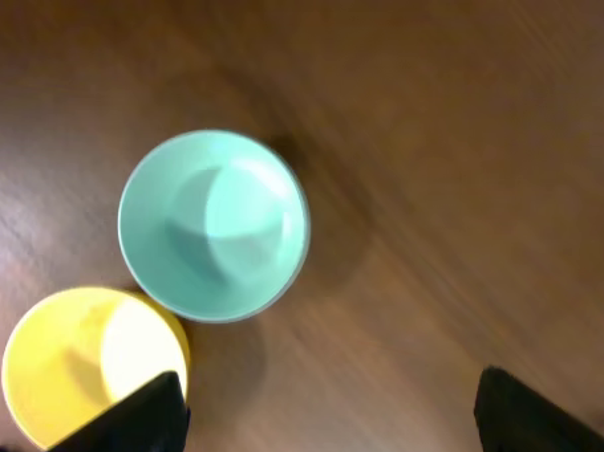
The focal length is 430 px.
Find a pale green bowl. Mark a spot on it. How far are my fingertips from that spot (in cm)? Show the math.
Where the fingertips would meet: pixel (331, 392), depth ≈ 9.5 cm
Pale green bowl: pixel (215, 226), depth ≈ 32.1 cm
Forward = object depth - fingertip depth = 32.1 - 9.5 = 22.6 cm
Right of the fingertips ≈ -8.8 cm
Down from the fingertips ≈ -4.4 cm
Total distance = √(forward² + right² + down²) = √(22.6² + (-8.8)² + (-4.4)²) = 24.6 cm
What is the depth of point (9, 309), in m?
0.327
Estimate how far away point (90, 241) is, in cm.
32.4
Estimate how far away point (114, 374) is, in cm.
33.3
